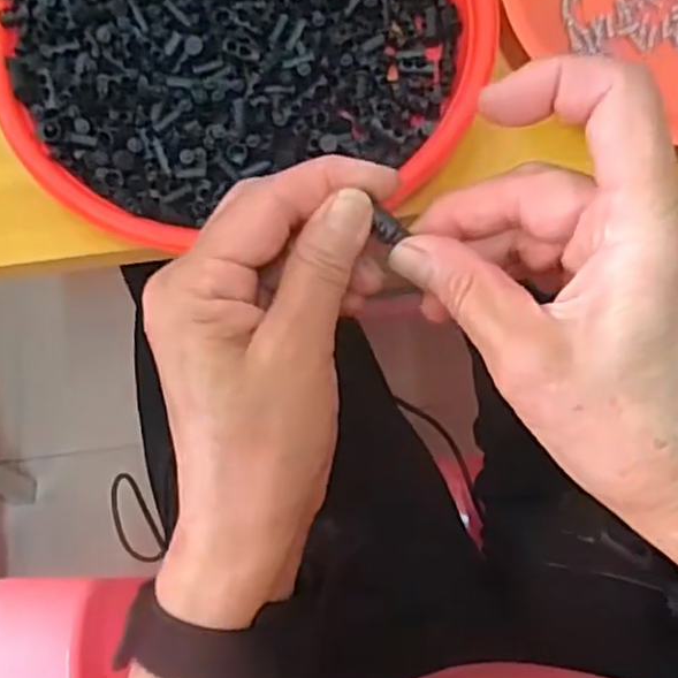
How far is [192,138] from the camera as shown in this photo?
1.242ft

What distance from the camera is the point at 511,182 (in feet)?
0.80

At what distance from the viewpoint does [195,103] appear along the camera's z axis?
1.257 ft

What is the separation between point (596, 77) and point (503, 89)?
0.03m

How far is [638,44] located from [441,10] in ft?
0.33

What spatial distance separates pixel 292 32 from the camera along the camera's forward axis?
1.320 feet

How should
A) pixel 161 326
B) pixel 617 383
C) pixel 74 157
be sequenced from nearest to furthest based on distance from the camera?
pixel 617 383 → pixel 161 326 → pixel 74 157

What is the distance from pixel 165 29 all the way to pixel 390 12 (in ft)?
0.36

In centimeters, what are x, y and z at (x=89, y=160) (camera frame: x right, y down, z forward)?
(-11.4, -8.1, 37.5)

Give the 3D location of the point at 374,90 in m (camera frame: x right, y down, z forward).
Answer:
(0.018, -0.119, 0.392)

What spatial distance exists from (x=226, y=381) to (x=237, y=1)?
0.25m

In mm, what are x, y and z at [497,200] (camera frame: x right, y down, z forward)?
(49, -42, 247)

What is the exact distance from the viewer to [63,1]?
396 millimetres

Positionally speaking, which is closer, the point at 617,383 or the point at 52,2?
the point at 617,383

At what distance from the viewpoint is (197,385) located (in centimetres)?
23.0

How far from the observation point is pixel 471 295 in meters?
0.24

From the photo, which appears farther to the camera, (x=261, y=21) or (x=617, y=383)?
(x=261, y=21)

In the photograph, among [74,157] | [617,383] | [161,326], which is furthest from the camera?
[74,157]

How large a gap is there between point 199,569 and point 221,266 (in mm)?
91

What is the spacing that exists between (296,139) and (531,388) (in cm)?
21.1

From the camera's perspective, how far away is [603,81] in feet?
0.70

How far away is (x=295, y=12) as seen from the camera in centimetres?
40.7
